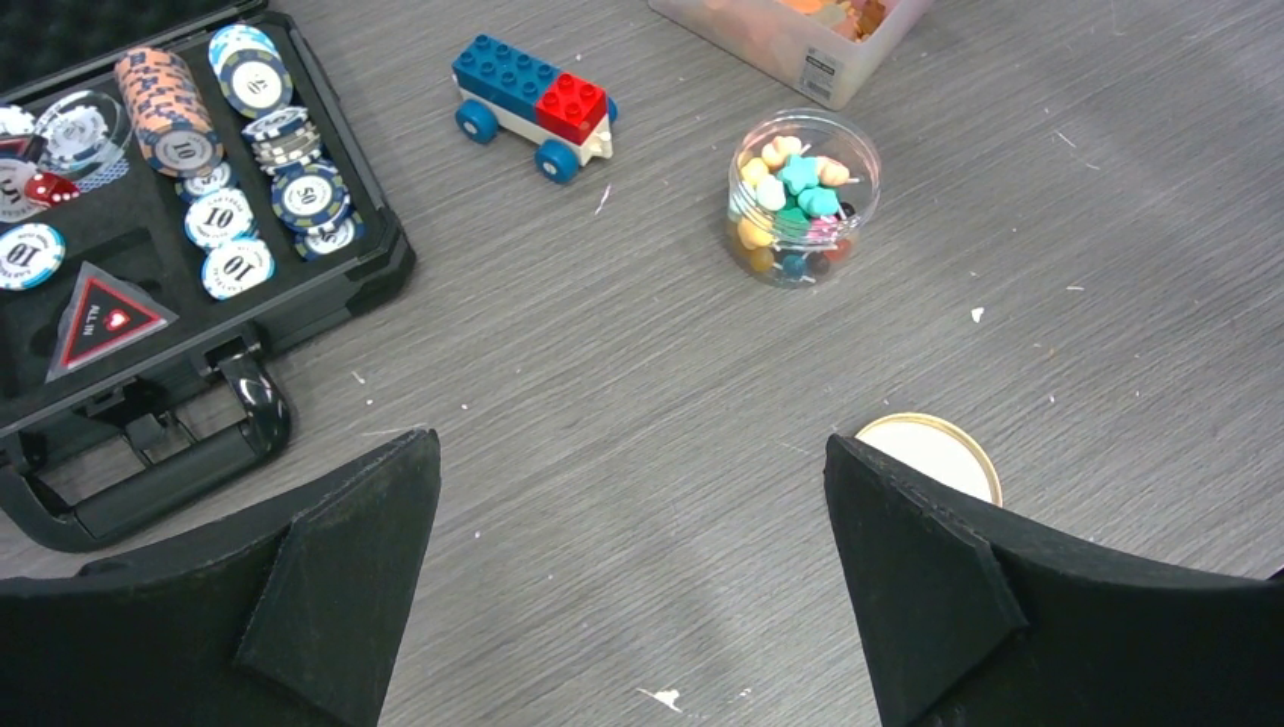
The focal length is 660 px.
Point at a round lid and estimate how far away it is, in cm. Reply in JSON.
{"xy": [921, 439], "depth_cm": 36.0}
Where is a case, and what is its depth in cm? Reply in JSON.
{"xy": [114, 400], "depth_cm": 32.8}
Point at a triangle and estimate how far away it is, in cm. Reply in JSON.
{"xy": [114, 314], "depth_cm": 34.2}
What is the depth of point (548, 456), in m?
0.364
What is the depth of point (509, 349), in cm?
38.7
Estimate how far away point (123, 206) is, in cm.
36.4
